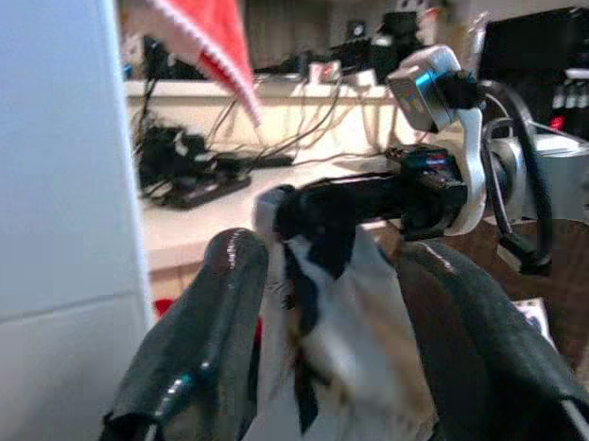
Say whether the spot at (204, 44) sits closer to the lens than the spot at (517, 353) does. no
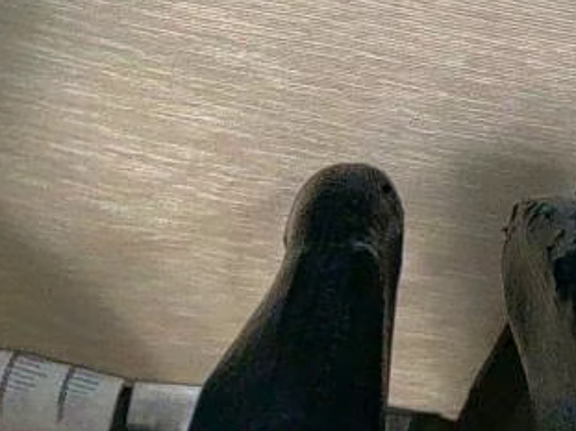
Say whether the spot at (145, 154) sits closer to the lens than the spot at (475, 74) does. no
